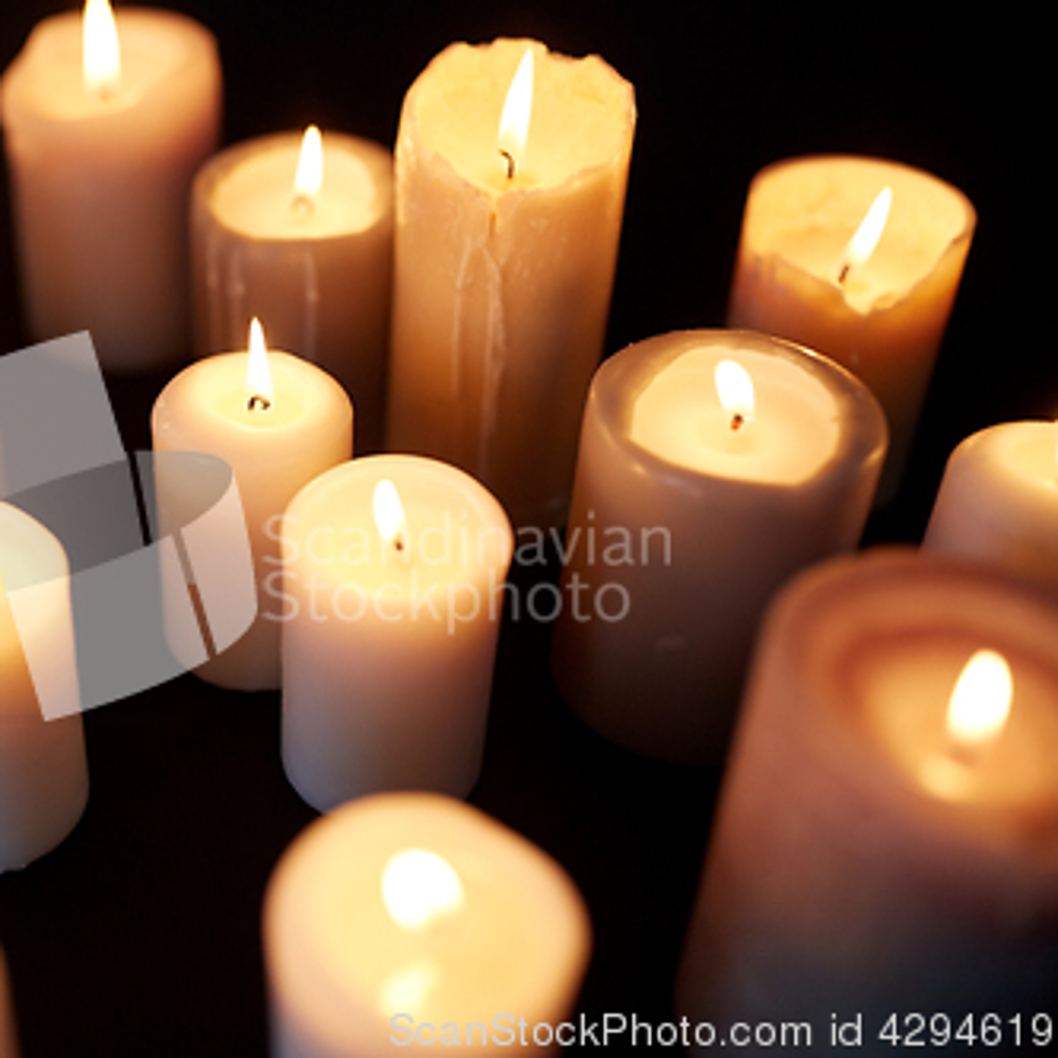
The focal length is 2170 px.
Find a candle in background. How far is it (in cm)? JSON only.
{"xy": [506, 265], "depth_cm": 58.7}
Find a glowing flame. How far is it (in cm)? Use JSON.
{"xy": [980, 700], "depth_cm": 43.1}
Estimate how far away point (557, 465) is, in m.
0.639
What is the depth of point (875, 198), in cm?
67.2
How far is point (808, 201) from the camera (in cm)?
68.0
